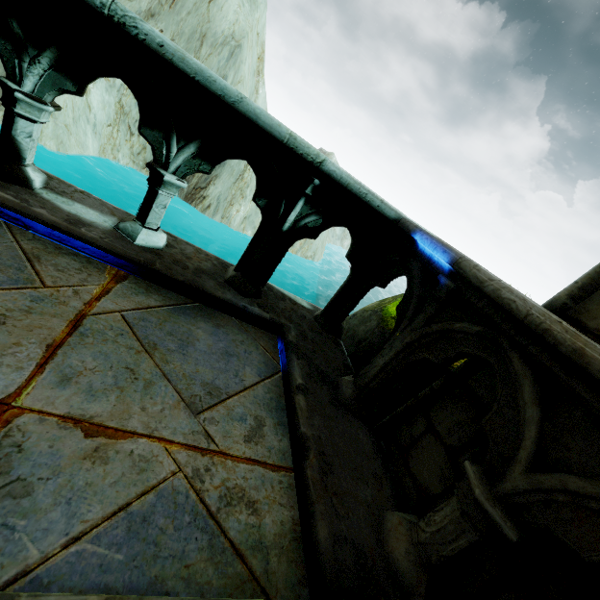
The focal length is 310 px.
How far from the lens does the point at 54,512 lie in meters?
1.03

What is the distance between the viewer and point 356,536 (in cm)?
146

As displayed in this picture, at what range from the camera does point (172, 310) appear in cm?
218

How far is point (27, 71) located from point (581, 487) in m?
3.37

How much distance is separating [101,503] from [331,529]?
37.7 inches

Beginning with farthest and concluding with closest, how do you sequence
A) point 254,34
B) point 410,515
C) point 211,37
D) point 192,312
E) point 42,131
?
point 254,34 > point 211,37 > point 42,131 > point 192,312 > point 410,515

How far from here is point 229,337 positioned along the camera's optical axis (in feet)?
7.54

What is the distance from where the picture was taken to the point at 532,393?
132cm

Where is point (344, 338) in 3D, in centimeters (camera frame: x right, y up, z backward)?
(49, -42, -336)

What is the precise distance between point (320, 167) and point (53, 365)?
1.96 metres

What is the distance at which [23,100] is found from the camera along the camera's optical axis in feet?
6.08

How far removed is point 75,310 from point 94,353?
32 cm

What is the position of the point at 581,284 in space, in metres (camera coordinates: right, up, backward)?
(1.36, 0.08, -1.48)

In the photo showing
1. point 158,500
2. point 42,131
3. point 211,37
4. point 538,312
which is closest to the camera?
point 158,500

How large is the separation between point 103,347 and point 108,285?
559mm

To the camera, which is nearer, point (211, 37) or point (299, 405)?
point (299, 405)

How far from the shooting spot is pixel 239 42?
758 inches

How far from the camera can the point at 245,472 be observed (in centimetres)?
153

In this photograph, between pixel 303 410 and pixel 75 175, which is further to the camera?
pixel 75 175

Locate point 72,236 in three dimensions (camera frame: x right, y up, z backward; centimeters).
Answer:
(-150, 42, -203)

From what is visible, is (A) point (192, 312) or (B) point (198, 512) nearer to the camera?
(B) point (198, 512)

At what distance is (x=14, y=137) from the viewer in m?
1.97

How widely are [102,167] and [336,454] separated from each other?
2230cm
